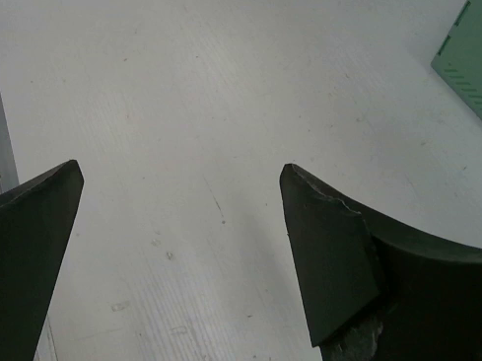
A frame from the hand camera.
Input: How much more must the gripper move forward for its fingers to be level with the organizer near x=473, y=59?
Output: 4.7 inches
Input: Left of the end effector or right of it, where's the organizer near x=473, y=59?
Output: right
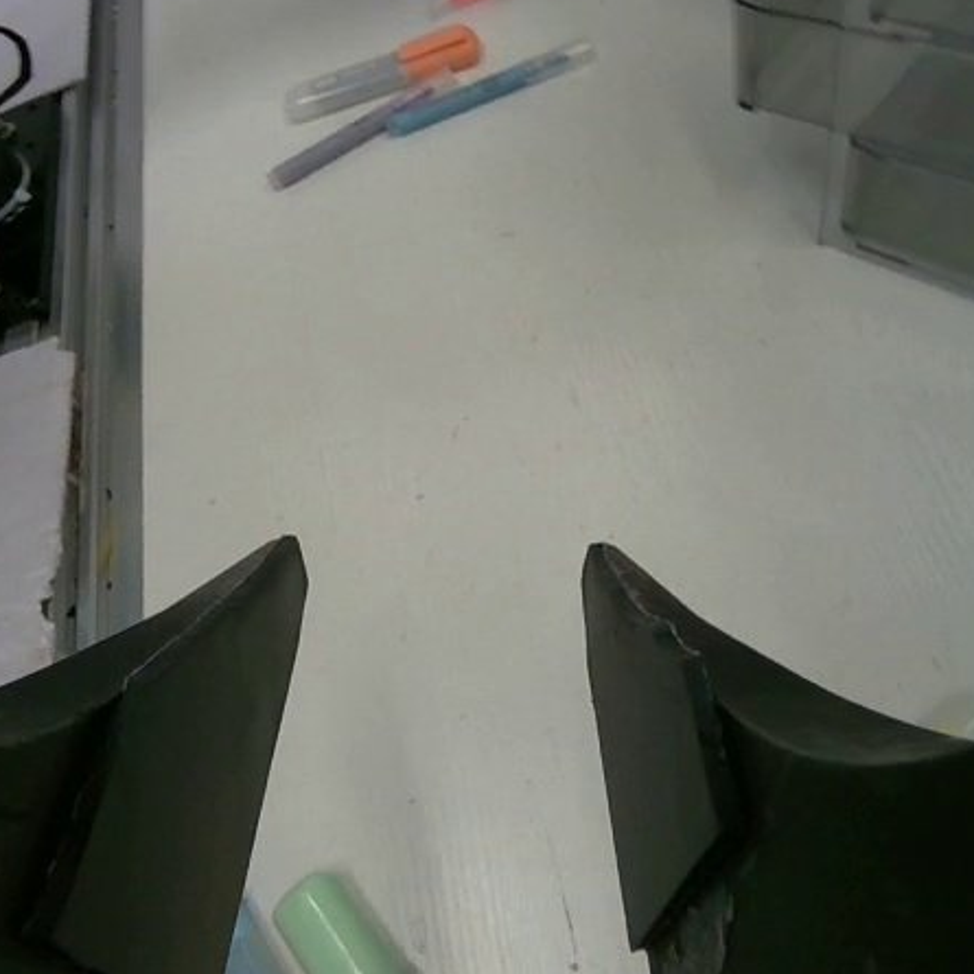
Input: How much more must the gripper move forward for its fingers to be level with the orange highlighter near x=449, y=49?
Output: 16.0 inches
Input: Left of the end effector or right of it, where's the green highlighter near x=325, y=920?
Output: left
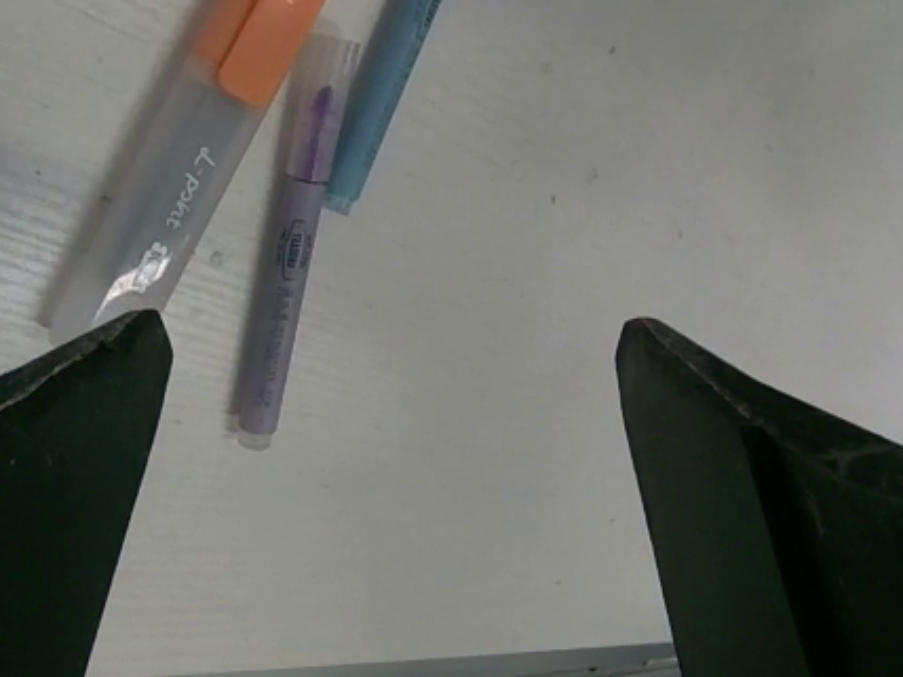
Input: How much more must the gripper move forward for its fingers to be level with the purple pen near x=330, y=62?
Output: 3.7 inches
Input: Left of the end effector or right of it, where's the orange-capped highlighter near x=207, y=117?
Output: left
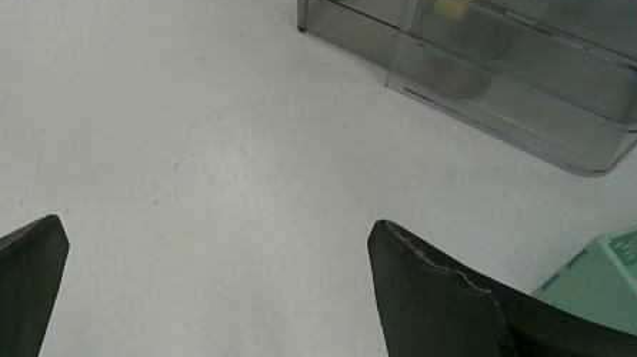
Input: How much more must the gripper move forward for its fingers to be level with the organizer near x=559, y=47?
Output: 7.9 inches
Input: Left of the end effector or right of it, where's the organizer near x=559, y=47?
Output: right
